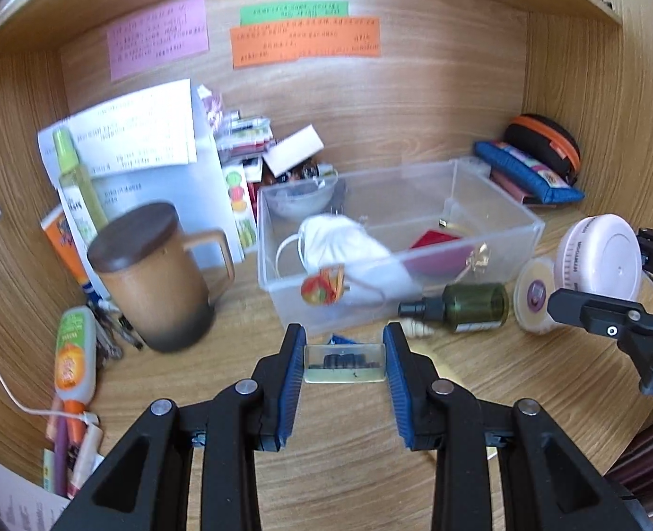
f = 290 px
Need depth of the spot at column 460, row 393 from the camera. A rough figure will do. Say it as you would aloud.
three inches
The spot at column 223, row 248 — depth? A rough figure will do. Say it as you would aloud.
nine inches
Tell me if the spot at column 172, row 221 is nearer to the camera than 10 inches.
yes
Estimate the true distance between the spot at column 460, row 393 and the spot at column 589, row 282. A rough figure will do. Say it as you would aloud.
four inches
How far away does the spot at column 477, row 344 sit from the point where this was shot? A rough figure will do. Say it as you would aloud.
nine inches
